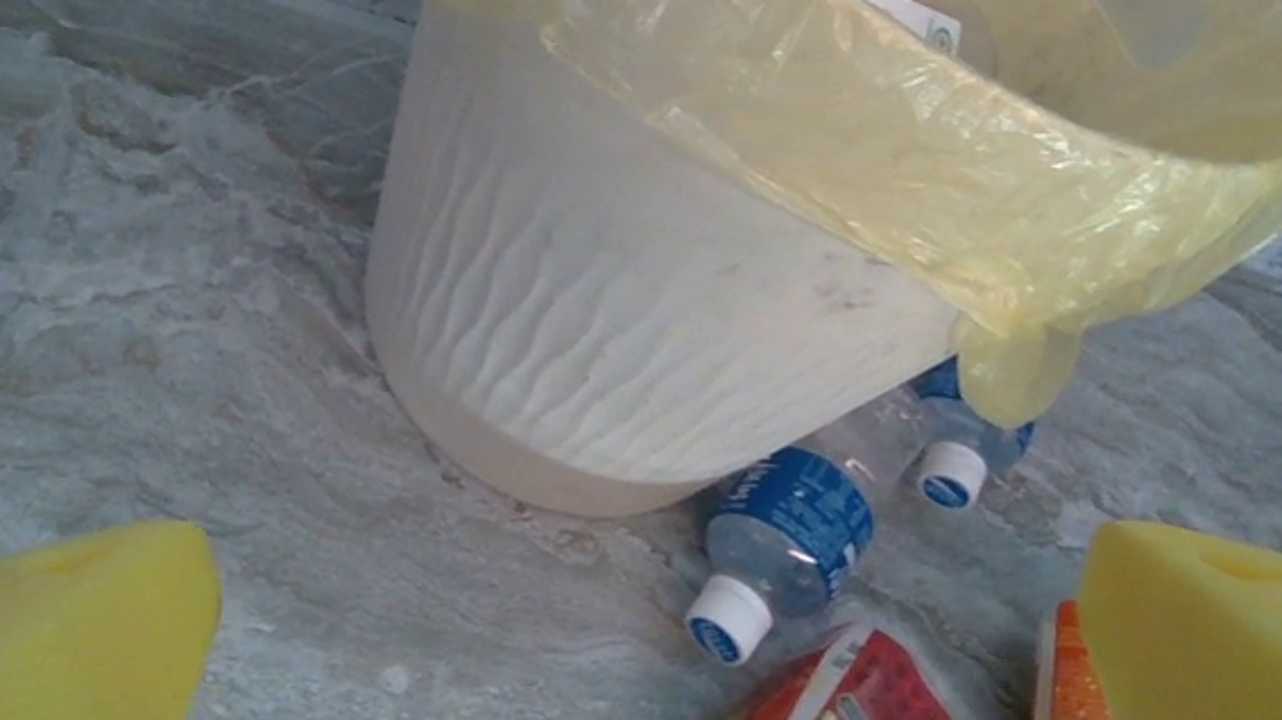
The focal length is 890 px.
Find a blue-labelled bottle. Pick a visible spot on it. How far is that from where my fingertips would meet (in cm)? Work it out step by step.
Where the fingertips would meet: at (646, 573), depth ≈ 9.3 cm
Blue-labelled bottle: at (796, 519), depth ≈ 37.7 cm
Forward = object depth - fingertip depth = 37.7 - 9.3 = 28.4 cm
Right of the fingertips ≈ 6.8 cm
Down from the fingertips ≈ 8.4 cm
Total distance = sqrt(forward^2 + right^2 + down^2) = sqrt(28.4^2 + 6.8^2 + 8.4^2) = 30.4 cm
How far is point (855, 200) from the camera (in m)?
0.19
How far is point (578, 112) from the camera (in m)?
0.21
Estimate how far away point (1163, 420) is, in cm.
61.5
